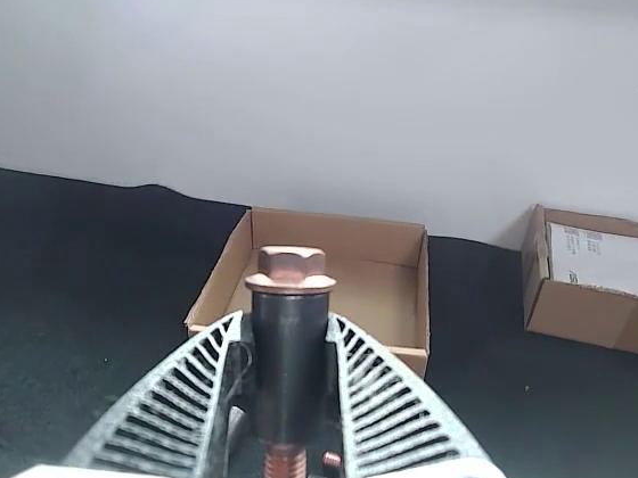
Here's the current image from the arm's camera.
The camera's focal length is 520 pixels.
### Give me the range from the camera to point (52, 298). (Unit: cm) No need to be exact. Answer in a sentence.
The distance from the camera to point (52, 298) is 42 cm.

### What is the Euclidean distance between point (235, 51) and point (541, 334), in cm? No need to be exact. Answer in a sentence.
The Euclidean distance from point (235, 51) to point (541, 334) measures 35 cm.

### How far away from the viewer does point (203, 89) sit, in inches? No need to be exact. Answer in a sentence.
Relative to the camera, point (203, 89) sits at a depth of 19 in.

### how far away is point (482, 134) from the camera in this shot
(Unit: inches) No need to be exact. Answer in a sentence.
Point (482, 134) appears at a camera distance of 18 in.

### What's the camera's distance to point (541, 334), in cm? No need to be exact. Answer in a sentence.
Looking through the camera, point (541, 334) is about 41 cm away.

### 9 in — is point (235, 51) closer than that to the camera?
No.

